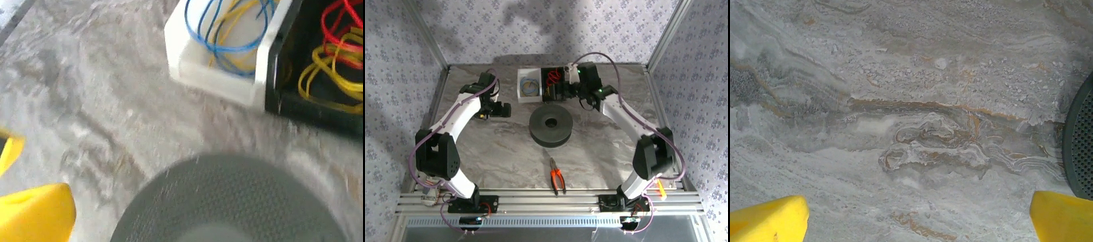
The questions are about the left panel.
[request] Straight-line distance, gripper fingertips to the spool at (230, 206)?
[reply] ~16.2 centimeters.
